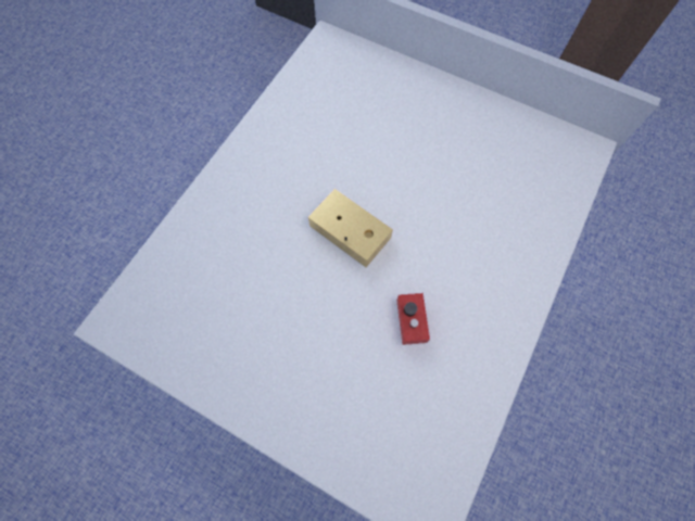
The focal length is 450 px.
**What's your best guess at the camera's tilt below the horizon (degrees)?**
About 68 deg

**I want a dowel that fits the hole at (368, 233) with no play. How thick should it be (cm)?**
About 1.8 centimeters

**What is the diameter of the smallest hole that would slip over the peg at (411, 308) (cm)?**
About 2.2 centimeters

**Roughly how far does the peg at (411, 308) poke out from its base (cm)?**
About 1.6 centimeters

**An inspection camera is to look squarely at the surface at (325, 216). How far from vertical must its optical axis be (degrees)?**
About 0 deg

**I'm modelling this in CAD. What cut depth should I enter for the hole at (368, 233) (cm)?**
About 1.1 centimeters

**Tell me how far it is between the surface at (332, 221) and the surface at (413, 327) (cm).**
About 23.7 centimeters

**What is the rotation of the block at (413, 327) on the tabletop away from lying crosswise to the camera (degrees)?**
About 85 deg

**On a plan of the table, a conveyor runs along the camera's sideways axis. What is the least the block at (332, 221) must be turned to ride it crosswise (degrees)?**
About 51 deg

